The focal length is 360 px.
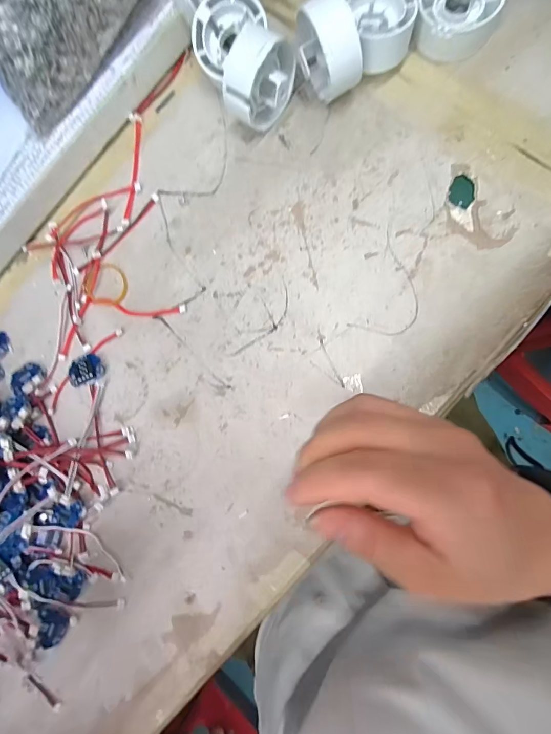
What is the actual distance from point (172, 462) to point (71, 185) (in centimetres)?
23.7

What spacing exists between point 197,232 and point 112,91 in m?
0.121

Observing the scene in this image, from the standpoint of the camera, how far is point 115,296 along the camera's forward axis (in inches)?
11.13

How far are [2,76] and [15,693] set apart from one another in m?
0.441

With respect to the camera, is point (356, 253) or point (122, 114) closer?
point (356, 253)

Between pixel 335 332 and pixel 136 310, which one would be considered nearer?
pixel 335 332

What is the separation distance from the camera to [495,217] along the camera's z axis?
24.4 cm

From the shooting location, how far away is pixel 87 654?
0.261 m

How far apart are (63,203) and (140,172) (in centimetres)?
7.1

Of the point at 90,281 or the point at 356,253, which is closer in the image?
the point at 356,253

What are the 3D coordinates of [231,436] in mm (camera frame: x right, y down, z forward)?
(-32, 50, 258)

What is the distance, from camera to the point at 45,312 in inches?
11.31

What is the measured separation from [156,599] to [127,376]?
0.160m

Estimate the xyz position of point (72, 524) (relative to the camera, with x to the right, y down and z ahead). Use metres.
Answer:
(-0.149, 0.116, 0.265)

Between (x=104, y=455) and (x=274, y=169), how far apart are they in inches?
9.85

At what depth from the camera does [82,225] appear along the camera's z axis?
0.290 meters

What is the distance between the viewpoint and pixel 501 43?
0.254 metres

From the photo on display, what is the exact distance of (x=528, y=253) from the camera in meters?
0.238

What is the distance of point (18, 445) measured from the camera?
0.268 metres

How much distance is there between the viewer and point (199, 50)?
257 millimetres

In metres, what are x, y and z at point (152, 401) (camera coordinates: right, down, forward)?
(-0.092, 0.025, 0.270)
